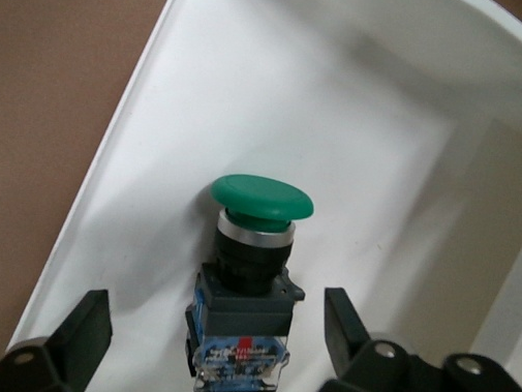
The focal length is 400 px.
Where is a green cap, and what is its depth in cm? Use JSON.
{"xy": [263, 204], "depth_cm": 13.3}
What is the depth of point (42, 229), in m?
0.23
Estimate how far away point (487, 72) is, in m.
0.15
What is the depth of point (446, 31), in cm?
13.5
